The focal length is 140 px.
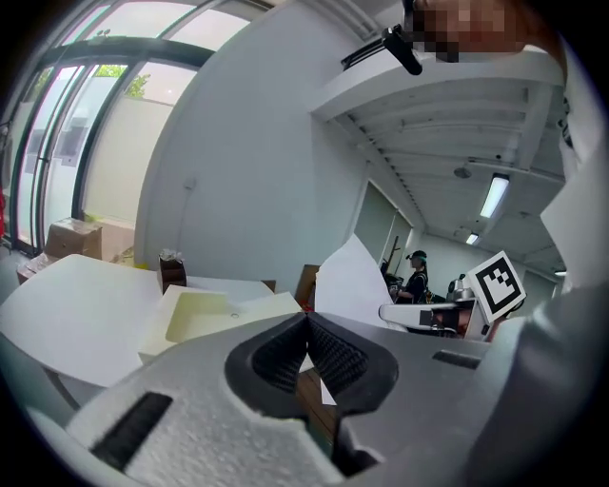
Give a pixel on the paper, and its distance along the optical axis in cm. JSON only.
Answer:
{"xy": [352, 285], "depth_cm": 22.0}

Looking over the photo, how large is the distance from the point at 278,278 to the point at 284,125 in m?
1.600

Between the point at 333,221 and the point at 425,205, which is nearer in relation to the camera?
the point at 333,221

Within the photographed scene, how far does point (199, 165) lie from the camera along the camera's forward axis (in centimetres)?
88.8

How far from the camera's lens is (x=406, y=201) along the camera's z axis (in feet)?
9.164

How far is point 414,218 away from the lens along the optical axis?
3.538 m

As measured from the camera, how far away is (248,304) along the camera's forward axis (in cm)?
57.7

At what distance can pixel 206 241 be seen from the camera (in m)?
1.069

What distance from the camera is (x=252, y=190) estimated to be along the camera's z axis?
3.878 ft

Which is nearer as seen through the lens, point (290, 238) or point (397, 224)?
point (290, 238)

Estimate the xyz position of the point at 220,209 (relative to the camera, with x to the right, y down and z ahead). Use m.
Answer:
(-0.704, -0.287, 1.073)

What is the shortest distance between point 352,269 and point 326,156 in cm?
167.1

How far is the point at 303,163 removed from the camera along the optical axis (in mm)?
1375

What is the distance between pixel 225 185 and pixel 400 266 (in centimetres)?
534.4

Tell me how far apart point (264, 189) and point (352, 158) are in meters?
1.327

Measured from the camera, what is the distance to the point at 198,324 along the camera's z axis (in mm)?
380

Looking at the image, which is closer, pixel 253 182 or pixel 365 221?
pixel 253 182

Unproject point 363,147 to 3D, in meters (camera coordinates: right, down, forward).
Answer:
(0.803, -1.327, 1.676)
